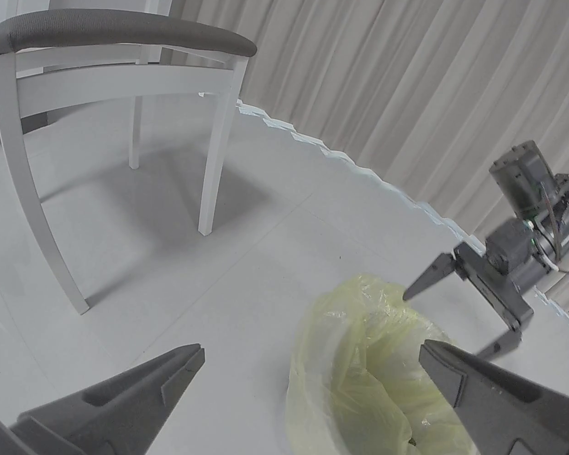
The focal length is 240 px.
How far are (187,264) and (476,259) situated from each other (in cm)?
53.0

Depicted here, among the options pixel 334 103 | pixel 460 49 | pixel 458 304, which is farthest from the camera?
pixel 334 103

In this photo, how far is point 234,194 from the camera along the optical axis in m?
0.761

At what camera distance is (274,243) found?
654mm

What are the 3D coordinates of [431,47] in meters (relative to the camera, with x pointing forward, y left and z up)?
(0.875, -0.720, 0.916)

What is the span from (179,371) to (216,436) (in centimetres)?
35.5

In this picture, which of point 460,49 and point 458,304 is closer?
point 458,304

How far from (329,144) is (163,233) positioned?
1123 mm

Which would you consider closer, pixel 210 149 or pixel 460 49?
pixel 210 149

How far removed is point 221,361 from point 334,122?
4.337ft

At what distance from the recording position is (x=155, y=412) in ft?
0.196

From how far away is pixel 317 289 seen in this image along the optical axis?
58.2 centimetres

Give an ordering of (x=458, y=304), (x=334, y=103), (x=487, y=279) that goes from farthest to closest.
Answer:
(x=334, y=103) > (x=458, y=304) > (x=487, y=279)

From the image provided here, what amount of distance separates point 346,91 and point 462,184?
0.839m

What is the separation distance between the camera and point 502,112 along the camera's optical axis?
0.836 metres

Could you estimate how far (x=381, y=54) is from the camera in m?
0.991

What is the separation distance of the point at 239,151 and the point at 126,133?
48.4cm

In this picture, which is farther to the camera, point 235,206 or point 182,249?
point 235,206

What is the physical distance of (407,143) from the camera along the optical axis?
44.64 inches

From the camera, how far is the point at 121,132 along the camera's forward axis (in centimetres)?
82.8

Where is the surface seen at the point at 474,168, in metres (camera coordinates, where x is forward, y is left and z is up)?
(1.018, -1.010, 0.325)

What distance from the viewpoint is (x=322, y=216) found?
0.836 meters

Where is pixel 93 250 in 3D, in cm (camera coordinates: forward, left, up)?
(44.9, 42.7, -4.9)
